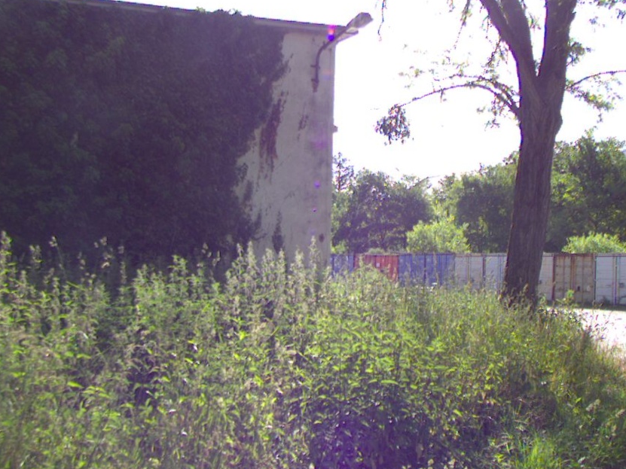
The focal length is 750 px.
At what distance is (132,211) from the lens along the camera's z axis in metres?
11.7

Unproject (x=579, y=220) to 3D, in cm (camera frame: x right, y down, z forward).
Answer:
(2026, -102, 5741)

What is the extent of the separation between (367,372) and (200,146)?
298 inches

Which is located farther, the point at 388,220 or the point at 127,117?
the point at 388,220

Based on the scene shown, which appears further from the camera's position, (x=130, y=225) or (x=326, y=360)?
(x=130, y=225)

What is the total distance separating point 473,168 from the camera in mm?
76061

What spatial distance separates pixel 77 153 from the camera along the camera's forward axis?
35.9 ft

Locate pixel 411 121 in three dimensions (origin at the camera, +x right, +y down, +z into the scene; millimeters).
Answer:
(1567, -1725, 12047)

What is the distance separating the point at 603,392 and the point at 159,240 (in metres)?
7.27

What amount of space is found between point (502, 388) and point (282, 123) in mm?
8292

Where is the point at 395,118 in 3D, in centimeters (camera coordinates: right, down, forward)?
(127, -171, 1168)

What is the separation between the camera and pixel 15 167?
10.9 meters

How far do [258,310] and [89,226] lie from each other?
6.10 metres

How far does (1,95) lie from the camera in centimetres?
1065

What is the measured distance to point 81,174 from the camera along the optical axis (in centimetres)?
1109

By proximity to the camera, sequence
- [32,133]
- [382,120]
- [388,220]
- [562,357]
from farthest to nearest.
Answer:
[388,220] > [382,120] > [32,133] > [562,357]

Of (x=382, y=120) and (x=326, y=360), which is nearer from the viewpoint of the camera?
(x=326, y=360)

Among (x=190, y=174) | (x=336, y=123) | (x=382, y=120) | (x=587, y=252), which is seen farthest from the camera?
(x=587, y=252)

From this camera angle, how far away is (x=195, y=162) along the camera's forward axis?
12284 mm

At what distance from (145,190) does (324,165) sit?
11.6ft

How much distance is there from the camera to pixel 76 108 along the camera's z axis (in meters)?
11.3

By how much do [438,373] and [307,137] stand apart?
9.38m

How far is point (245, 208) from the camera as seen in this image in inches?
514
